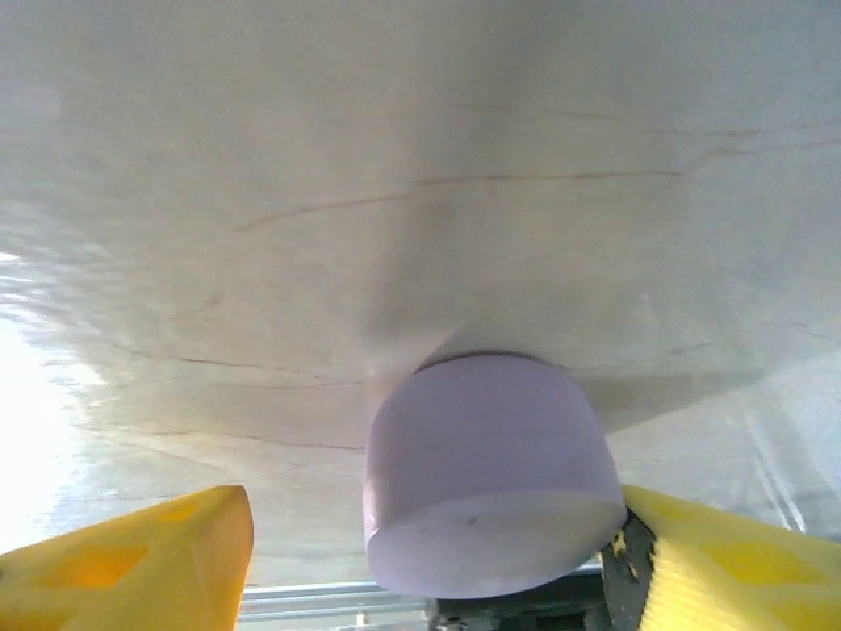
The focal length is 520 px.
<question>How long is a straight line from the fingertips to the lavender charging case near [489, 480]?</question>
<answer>3.0 centimetres</answer>
